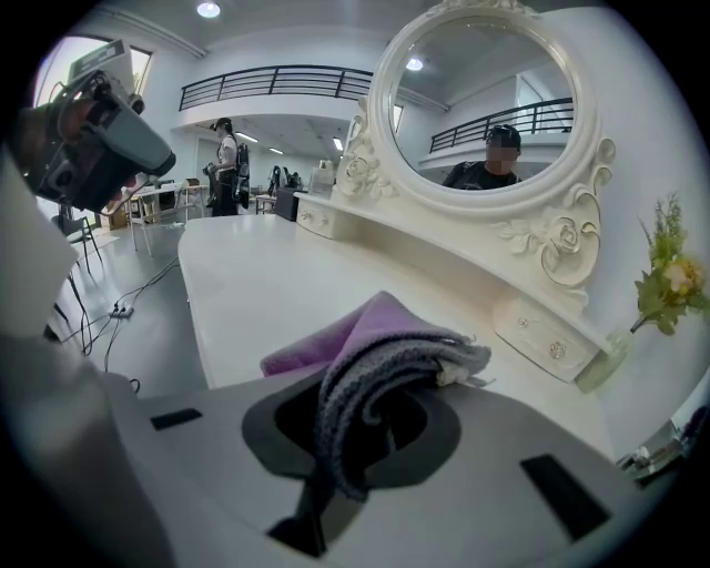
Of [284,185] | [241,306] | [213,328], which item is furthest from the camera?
[284,185]

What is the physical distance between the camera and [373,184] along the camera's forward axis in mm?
412

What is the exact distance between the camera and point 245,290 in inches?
7.04

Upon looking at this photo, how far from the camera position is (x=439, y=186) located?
0.987 feet

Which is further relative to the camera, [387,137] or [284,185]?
[284,185]

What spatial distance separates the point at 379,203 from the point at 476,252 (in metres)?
0.262

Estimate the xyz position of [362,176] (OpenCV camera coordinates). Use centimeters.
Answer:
(2.4, -28.6, 41.8)

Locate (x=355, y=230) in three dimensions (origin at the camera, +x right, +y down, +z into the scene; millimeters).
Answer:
(6, -138, 445)

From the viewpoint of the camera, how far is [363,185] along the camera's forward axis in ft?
1.407

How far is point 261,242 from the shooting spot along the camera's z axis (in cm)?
30.6

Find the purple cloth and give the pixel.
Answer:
[384,334]

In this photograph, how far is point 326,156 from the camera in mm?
3977

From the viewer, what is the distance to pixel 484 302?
292mm

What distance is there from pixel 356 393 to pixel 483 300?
35.1 centimetres

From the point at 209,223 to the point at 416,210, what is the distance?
20.74 inches

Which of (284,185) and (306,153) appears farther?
(306,153)

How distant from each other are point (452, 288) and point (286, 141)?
17.736 feet

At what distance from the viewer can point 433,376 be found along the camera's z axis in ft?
0.215
